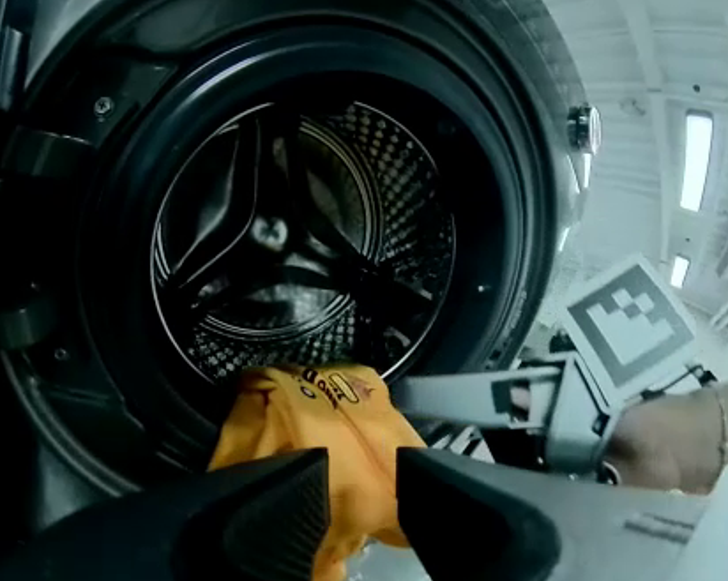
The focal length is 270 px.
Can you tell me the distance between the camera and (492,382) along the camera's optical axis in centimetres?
13.7

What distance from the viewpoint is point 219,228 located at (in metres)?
0.484

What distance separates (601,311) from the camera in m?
0.111

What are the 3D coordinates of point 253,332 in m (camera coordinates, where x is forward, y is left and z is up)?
(0.588, 0.258, -0.097)

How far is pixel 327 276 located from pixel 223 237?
0.252 meters

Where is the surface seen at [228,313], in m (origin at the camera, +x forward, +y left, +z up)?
(0.549, 0.299, -0.047)

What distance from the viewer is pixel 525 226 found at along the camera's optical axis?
25.6 centimetres

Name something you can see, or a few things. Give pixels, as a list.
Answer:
- garment [306,430]

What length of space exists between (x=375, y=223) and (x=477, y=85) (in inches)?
18.89

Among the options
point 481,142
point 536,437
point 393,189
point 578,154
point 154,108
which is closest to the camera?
point 154,108

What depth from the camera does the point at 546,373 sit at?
0.403ft

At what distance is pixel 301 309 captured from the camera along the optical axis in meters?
0.630

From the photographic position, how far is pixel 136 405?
133 millimetres

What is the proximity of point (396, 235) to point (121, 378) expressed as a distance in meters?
0.546

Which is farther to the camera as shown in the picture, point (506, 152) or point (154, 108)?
point (506, 152)

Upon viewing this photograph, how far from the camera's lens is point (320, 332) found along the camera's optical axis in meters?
0.644

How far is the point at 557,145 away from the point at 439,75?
0.529ft
